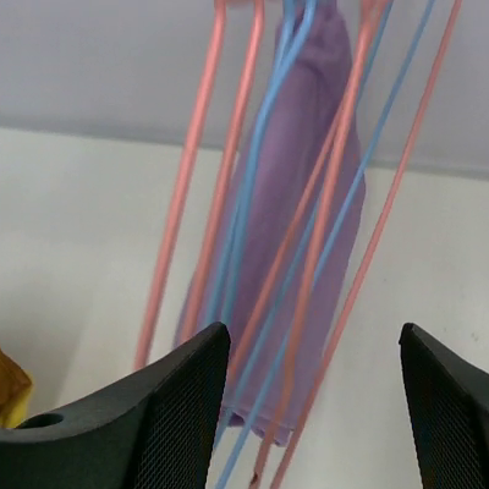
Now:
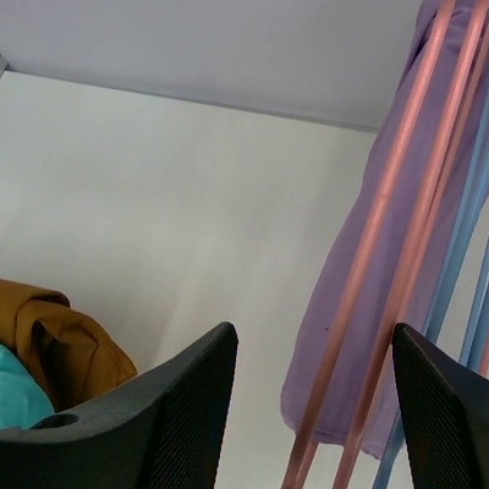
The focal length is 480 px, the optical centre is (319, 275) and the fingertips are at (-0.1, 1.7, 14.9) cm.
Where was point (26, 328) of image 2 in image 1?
out of view
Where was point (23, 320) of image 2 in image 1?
out of view
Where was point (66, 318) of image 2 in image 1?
out of view
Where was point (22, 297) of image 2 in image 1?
out of view
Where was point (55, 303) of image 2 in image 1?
out of view
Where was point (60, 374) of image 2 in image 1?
out of view
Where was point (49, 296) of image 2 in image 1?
out of view
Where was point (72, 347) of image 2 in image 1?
out of view
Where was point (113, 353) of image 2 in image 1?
[4, 365]
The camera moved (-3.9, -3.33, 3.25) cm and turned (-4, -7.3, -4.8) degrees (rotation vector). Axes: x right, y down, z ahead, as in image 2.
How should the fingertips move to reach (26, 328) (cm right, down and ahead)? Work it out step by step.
Same point in image 1: out of view, so can't triangulate
Depth by eye ≈ 30.2 cm
Right of the camera ≈ -18.7 cm
Down from the camera ≈ 3.4 cm
Offset = (right, down, depth) - fingertips = (-18.7, 3.4, 30.2) - (-0.1, 1.7, 14.9) = (-18.6, 1.7, 15.3) cm
Between the fingers? no
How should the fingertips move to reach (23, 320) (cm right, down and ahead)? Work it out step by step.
Same point in image 1: out of view, so can't triangulate
Depth by eye ≈ 30.5 cm
Right of the camera ≈ -19.1 cm
Down from the camera ≈ 3.0 cm
Offset = (right, down, depth) - fingertips = (-19.1, 3.0, 30.5) - (-0.1, 1.7, 14.9) = (-19.0, 1.3, 15.6) cm
Between the fingers? no
